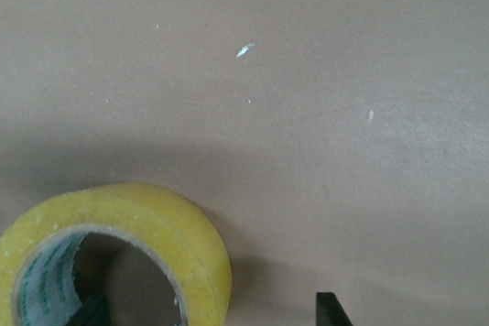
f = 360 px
Find the left/right offset of the roll relative to the tips of the gripper. Round it. Don't use digits.
Answer:
eight centimetres left
